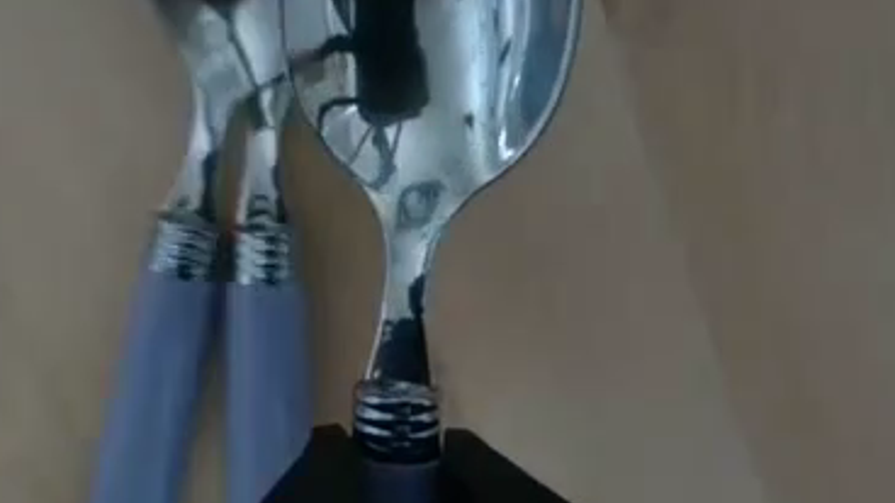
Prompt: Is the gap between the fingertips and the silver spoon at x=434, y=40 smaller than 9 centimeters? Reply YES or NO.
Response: YES.

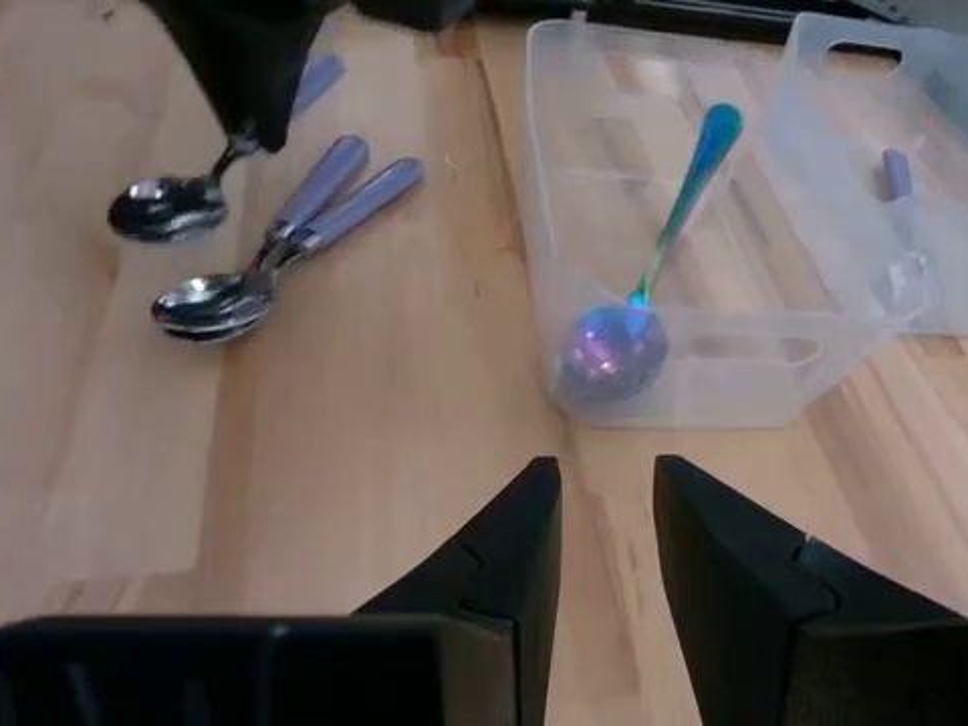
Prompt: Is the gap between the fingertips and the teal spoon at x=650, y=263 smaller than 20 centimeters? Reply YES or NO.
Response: NO.

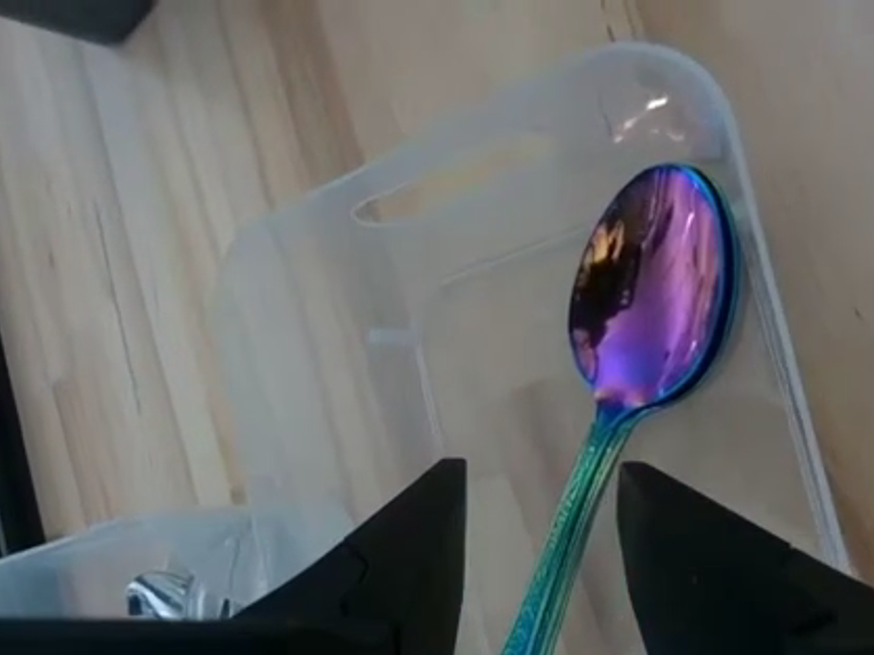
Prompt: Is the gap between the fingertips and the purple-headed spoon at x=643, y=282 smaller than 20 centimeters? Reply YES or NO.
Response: YES.

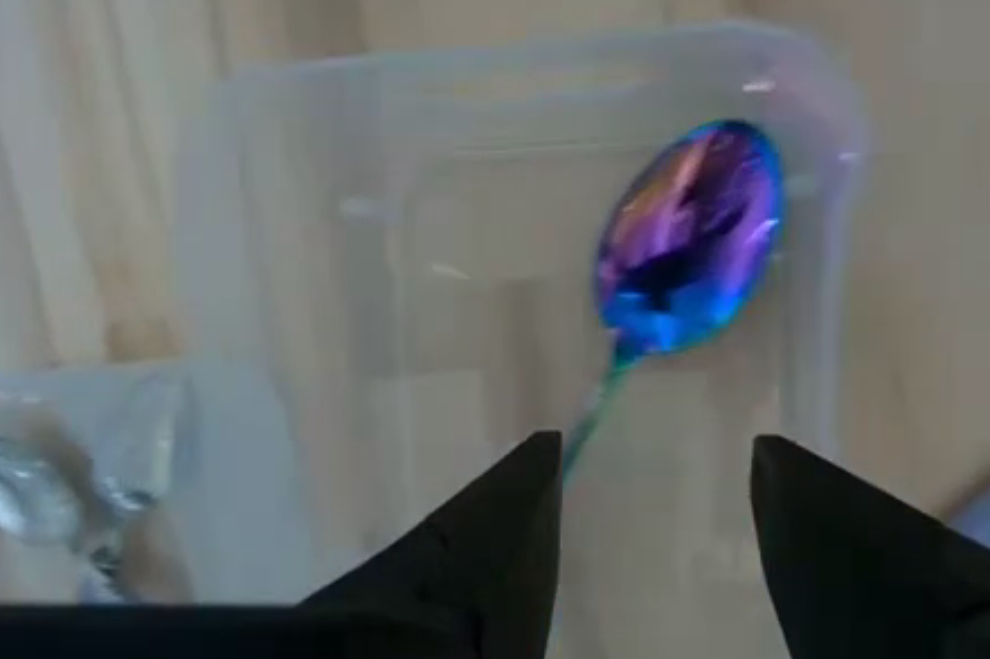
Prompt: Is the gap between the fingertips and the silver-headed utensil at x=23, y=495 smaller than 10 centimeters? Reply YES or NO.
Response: NO.

